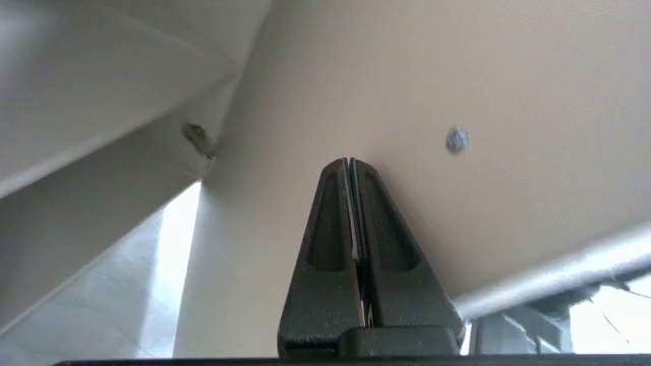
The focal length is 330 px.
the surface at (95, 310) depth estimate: 54.0 centimeters
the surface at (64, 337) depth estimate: 50.6 centimeters
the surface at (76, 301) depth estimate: 53.4 centimeters
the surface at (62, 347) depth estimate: 49.9 centimeters
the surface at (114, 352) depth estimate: 52.6 centimeters
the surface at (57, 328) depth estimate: 50.7 centimeters
